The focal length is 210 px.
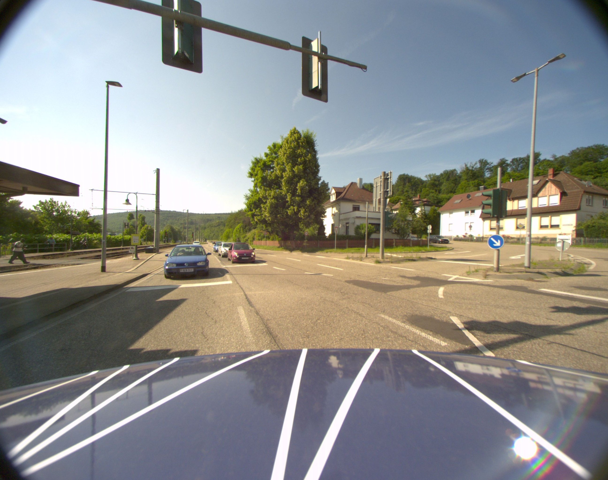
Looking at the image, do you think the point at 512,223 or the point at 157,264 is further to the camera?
the point at 512,223

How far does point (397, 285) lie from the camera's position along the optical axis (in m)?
7.85

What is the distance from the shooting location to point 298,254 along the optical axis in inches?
953

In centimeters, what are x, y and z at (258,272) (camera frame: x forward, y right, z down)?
(1153, -253, 161)

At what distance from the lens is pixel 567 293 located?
660 cm

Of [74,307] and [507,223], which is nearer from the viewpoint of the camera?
[74,307]

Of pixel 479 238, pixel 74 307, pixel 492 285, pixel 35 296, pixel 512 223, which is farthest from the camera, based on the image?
pixel 479 238

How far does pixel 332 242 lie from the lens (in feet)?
90.4

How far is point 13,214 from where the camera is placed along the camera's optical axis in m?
26.4

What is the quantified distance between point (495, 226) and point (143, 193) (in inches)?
2192

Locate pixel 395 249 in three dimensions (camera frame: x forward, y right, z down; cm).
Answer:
(2636, 1109, 81)

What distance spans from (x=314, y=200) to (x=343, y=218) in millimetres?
6755

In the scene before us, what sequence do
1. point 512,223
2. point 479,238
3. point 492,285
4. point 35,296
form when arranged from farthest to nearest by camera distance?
point 479,238, point 512,223, point 492,285, point 35,296

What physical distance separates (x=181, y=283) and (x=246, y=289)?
10.7ft

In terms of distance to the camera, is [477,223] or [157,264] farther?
[477,223]

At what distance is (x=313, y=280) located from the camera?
9.09 metres

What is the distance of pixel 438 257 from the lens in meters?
19.2

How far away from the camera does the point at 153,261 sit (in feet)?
54.9

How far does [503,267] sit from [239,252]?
54.0 ft

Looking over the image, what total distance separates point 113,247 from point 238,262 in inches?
1446

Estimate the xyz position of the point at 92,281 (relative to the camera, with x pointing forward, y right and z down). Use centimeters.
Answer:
(876, -872, 159)

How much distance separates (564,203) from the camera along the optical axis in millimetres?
30119

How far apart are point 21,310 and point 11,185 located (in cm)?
327
